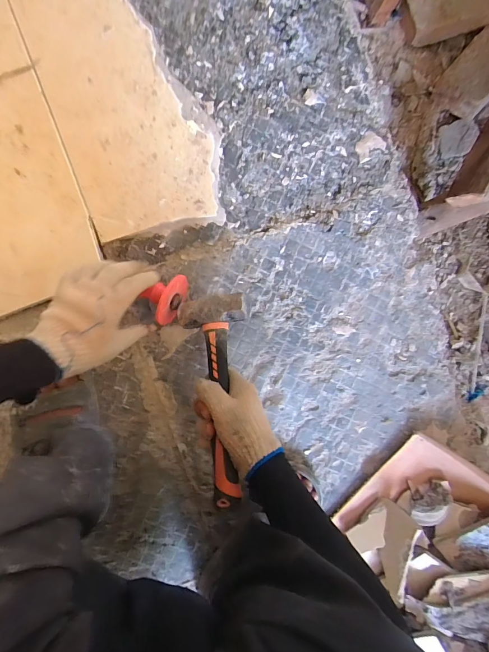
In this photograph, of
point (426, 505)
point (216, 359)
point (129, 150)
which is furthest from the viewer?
point (426, 505)

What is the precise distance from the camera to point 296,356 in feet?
1.834

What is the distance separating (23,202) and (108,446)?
1.235 feet

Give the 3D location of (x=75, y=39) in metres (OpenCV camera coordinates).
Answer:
(-0.249, -0.424, 0.503)

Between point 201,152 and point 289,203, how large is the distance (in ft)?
0.511

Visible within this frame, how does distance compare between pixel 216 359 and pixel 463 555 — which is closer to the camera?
pixel 216 359

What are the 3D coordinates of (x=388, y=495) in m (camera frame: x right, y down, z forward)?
(0.246, 0.289, 0.580)

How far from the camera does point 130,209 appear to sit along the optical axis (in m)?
0.517

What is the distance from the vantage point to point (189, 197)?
0.523 metres

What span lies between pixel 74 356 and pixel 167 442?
0.231m

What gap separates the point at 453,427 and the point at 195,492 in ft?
1.520

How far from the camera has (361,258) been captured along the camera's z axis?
0.556m

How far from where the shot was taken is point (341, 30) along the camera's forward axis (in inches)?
21.04

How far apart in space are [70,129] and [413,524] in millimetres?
805

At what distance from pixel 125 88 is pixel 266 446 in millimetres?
551

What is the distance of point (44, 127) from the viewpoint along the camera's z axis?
502 millimetres

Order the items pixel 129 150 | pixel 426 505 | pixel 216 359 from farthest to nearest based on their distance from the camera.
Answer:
pixel 426 505, pixel 129 150, pixel 216 359

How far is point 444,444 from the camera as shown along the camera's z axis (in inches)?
22.89

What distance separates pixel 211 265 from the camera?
541 mm

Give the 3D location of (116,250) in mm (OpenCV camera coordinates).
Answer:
(-198, -117, 526)

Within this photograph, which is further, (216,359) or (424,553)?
(424,553)

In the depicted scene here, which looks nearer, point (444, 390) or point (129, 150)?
point (129, 150)

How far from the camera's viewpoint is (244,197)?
0.541 metres
